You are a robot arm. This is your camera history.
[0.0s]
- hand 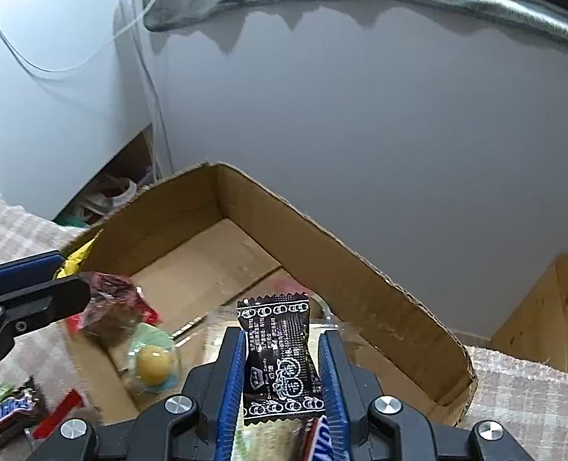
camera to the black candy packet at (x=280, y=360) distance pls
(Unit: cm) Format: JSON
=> {"answer_cm": 11.6}
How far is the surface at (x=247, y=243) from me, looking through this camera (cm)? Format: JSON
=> {"answer_cm": 29.5}
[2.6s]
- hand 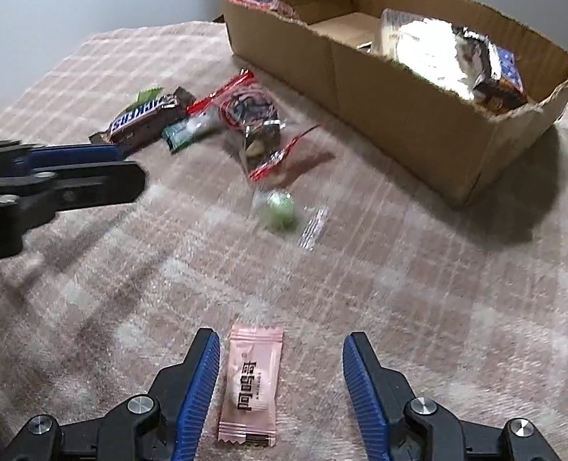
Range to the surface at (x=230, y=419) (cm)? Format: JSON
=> {"answer_cm": 11.8}
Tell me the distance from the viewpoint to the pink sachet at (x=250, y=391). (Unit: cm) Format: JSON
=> {"answer_cm": 12.5}
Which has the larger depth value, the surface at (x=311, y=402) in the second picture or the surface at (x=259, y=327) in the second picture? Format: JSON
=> {"answer": "surface at (x=259, y=327) in the second picture"}
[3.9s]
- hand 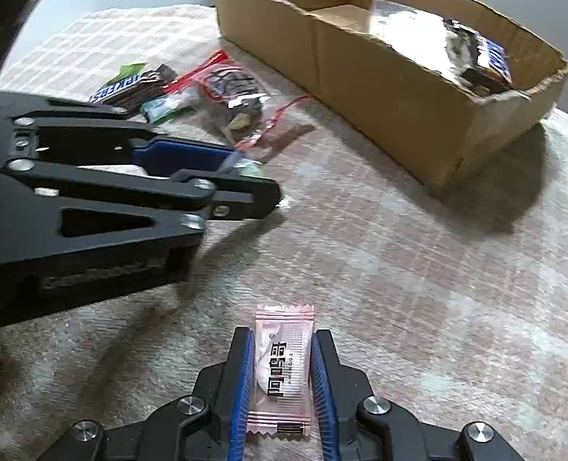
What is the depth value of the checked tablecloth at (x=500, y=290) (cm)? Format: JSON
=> {"answer_cm": 13.9}
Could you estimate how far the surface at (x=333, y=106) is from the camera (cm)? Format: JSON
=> {"answer_cm": 20.6}
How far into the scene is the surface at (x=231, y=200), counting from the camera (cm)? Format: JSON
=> {"answer_cm": 12.8}
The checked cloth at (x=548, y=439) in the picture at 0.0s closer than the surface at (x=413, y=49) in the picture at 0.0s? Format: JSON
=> {"answer": true}
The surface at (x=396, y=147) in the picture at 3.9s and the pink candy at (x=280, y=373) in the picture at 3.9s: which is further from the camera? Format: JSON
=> {"answer": "surface at (x=396, y=147) in the picture at 3.9s"}
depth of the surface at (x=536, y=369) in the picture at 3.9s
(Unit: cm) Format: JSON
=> {"answer_cm": 11.4}
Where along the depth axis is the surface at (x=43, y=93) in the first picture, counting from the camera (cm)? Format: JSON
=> {"answer_cm": 45.3}
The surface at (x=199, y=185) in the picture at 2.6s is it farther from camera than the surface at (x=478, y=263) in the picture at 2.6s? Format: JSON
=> {"answer": true}
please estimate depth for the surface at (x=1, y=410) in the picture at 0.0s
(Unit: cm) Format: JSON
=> {"answer_cm": 17.3}
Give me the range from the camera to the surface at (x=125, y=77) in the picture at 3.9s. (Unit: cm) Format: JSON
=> {"answer_cm": 21.8}
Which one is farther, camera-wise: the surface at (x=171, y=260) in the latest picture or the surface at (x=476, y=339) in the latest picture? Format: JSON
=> {"answer": "surface at (x=476, y=339) in the latest picture"}
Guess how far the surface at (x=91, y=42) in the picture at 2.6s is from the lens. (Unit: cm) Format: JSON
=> {"answer_cm": 39.8}
